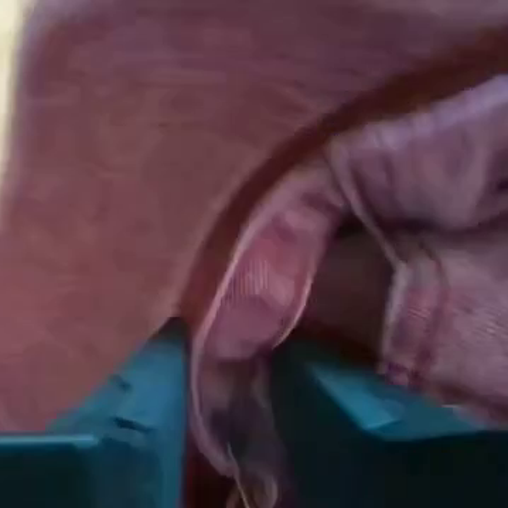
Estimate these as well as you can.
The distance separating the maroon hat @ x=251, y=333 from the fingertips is 1.4cm.
